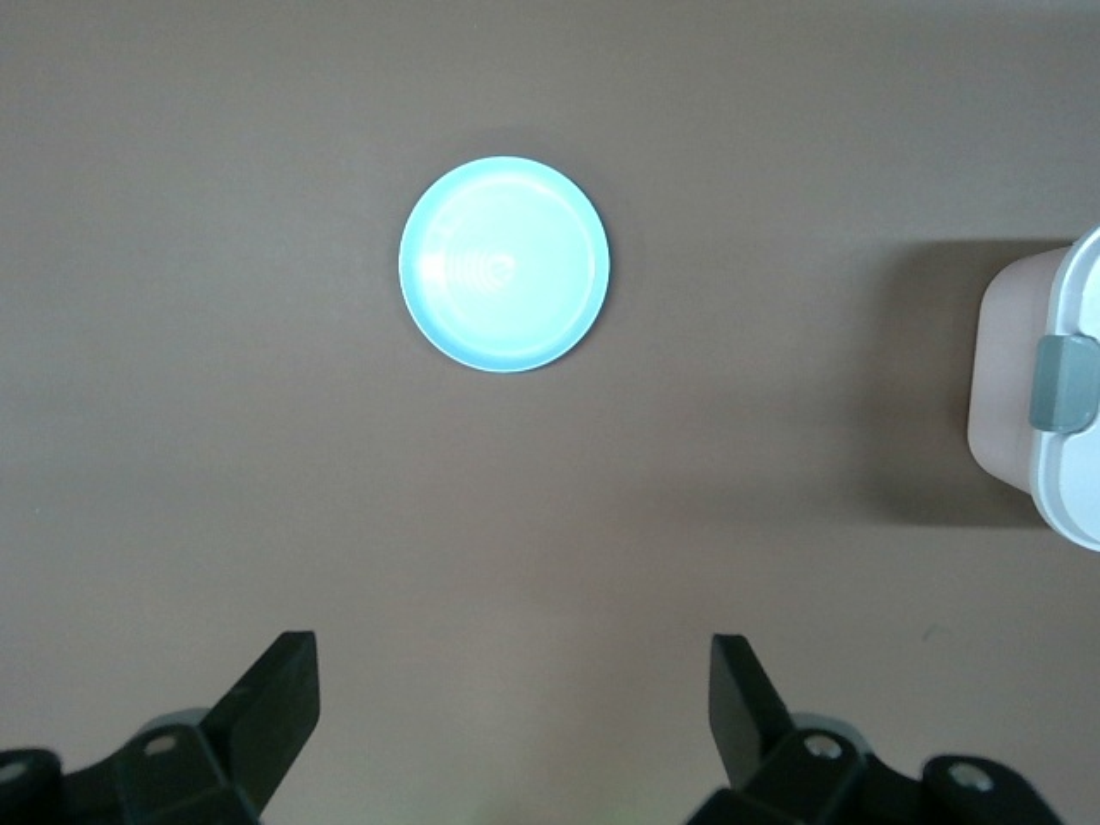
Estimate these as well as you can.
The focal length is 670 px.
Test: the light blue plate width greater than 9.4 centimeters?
yep
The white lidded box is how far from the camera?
roughly 45.5 centimeters
